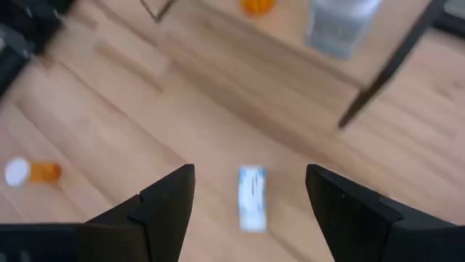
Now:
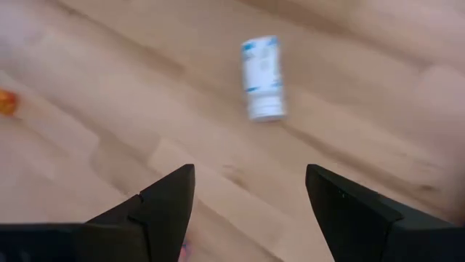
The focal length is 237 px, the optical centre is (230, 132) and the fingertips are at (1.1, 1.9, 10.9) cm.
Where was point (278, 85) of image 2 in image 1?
[262, 208]
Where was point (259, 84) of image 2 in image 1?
[248, 205]
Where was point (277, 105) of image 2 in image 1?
[261, 223]
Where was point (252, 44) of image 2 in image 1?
[245, 172]
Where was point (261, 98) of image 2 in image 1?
[249, 216]
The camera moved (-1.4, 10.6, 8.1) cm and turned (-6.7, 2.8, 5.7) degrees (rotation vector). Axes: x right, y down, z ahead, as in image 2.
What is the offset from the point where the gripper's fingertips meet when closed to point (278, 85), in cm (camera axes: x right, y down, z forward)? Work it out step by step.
In image 1: (262, 208)
Lens distortion: small
With the camera's turn undone = (262, 208) rotated by (6.7, -2.8, -5.7) degrees = (255, 175)
Shift in y = 175 - 85 = 90 px
Pixels from centre = 175 - 132 = 43 px
Depth = (focal length × move down - pixels from centre × move ahead) / shift = (237 × 10.6 - 43 × 8.1) / 90 = (2512.2 - 348.3) / 90 = 2163.9 / 90 = 24.0 cm
Right of the camera = (x - centre x) × depth / focal length = (278 - 230) × 24.0 / 237 = 4.9 cm
Down from the camera = (y - centre y) × depth / focal length = (85 - 132) × 24.0 / 237 = -4.8 cm
From the fingertips = (right, down, depth) - fingertips = (4.9, -4.8, 24.0) - (1.1, 1.9, 10.9) = (3.8, -6.7, 13.1) cm
Between the fingers? no
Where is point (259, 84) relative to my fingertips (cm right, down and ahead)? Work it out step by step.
In image 1: (248, 205)
Lens distortion: small
With the camera's turn undone = (248, 205) rotated by (6.7, -2.8, -5.7) degrees = (242, 174)
Shift in y = 174 - 84 = 90 px
Pixels from centre = 174 - 132 = 42 px
Depth = (focal length × move down - pixels from centre × move ahead) / shift = (237 × 10.6 - 42 × 8.1) / 90 = (2512.2 - 340.2) / 90 = 2172 / 90 = 24.1 cm
Right of the camera = (x - centre x) × depth / focal length = (259 - 230) × 24.1 / 237 = 2.9 cm
Down from the camera = (y - centre y) × depth / focal length = (84 - 132) × 24.1 / 237 = -4.9 cm
From the fingertips = (right, down, depth) - fingertips = (2.9, -4.9, 24.1) - (1.1, 1.9, 10.9) = (1.8, -6.8, 13.2) cm
Between the fingers? no
